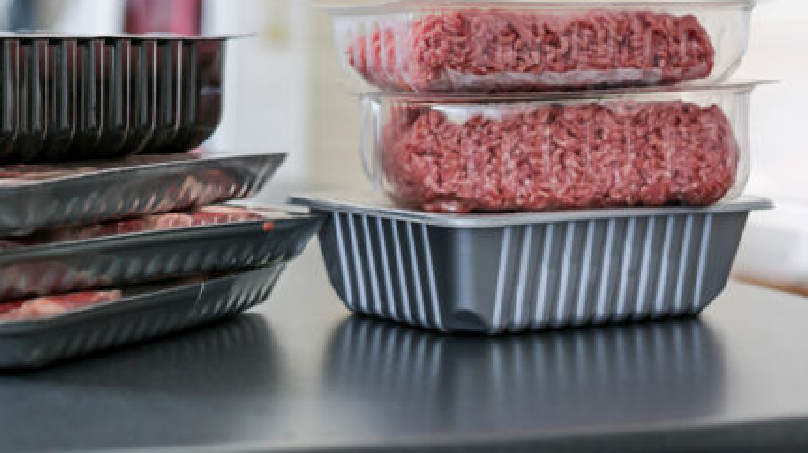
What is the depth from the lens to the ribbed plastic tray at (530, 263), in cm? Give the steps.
Opposite edges: (291, 203), (771, 203)
True span across the line of sight ≈ 19.8 cm
Span in the image = 771 − 291 = 480 px
Focal length ≈ 1340 px
Distance from the camera = focal length × true span ÷ span in the image = 1340 × 19.8 ÷ 480 = 55.3 cm
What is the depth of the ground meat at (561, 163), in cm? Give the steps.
Opposite edges: (382, 161), (740, 152)
True span across the line of sight ≈ 14.6 cm
Span in the image = √((740 − 382)² + (161 − 152)²) = 358 px
Distance from the camera = focal length × true span ÷ span in the image = 1340 × 14.6 ÷ 358 = 54.6 cm
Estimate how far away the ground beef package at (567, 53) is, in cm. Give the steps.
Opposite edges: (334, 45), (747, 45)
True span across the line of sight ≈ 16.7 cm
Span in the image = 747 − 334 = 413 px
Distance from the camera = focal length × true span ÷ span in the image = 1340 × 16.7 ÷ 413 = 54.2 cm
